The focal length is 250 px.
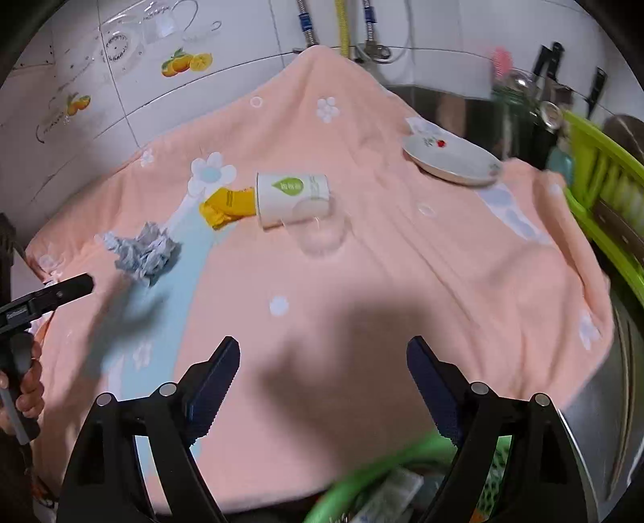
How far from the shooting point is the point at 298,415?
16.2cm

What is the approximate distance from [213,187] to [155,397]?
438 millimetres

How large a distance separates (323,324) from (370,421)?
91mm

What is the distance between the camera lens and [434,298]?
0.202 m

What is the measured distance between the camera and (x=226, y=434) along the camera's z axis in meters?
0.156

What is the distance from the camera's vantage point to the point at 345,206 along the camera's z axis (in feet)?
1.023

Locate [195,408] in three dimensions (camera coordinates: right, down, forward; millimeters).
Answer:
(-40, 43, 63)

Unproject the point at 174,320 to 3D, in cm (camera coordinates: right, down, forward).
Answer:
(-16.2, 5.2, 23.7)

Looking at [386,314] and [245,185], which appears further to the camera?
[245,185]

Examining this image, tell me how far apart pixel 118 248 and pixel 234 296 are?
7.43 inches

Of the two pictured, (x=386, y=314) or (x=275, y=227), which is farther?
(x=275, y=227)

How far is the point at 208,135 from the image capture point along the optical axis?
0.376 m

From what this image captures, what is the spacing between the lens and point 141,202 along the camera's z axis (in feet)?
1.253

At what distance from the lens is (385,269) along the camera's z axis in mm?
235

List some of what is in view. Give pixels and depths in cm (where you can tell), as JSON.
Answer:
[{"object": "white plate", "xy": [451, 161], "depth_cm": 36.5}, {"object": "clear plastic lid", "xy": [322, 229]}, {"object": "green basket", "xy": [387, 471]}, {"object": "peach towel", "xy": [403, 258], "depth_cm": 23.8}, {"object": "paper cup", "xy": [292, 197], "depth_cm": 26.3}, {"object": "yellow wrapper", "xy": [228, 207], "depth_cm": 30.5}]

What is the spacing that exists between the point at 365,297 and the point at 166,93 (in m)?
0.497

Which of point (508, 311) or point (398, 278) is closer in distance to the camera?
point (508, 311)

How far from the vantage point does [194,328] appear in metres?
0.227
